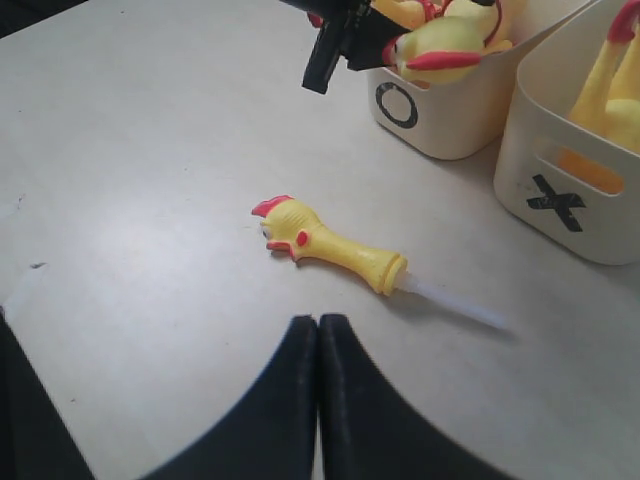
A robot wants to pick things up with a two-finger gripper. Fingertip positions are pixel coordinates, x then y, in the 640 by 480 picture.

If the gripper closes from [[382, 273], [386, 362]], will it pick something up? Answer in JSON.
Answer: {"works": false, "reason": "finger_hits_object"}

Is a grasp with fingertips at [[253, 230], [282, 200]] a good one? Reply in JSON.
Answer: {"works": false, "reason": "off_balance"}

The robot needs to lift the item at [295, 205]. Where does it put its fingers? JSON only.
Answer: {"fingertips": [[323, 276], [355, 239]]}

